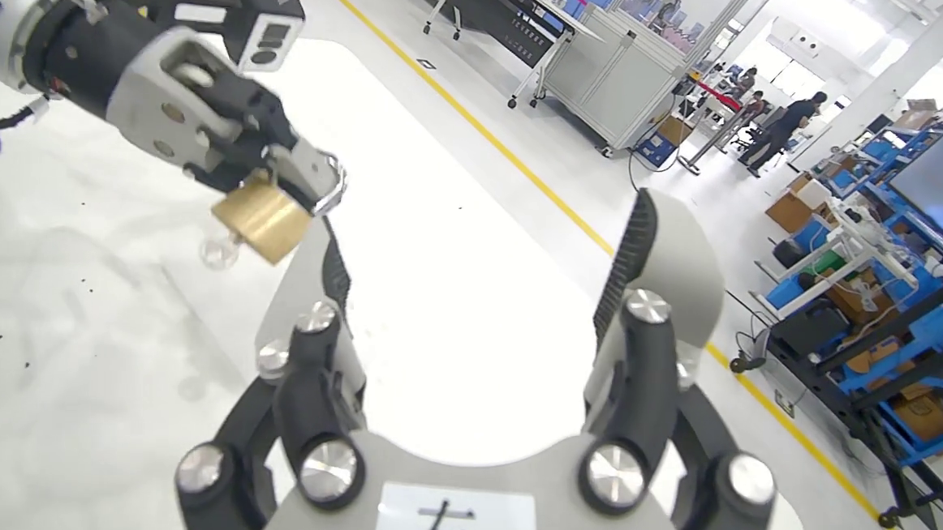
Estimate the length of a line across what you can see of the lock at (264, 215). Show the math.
Actual span ~ 3.8 cm
Edge pixels: (240, 242), (285, 193)
Apparent span = sqrt((285 - 240)**2 + (242 - 193)**2) = 67 px
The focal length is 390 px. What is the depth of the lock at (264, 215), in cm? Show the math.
Distance = focal length * actual span / apparent span = 390 * 3.8 / 67 = 22.1 cm
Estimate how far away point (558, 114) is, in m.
3.348
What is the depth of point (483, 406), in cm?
34.3
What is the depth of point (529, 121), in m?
2.934
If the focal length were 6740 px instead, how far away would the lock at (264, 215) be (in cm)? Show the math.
Distance = focal length * actual span / apparent span = 6740 * 3.8 / 67 = 382.3 cm
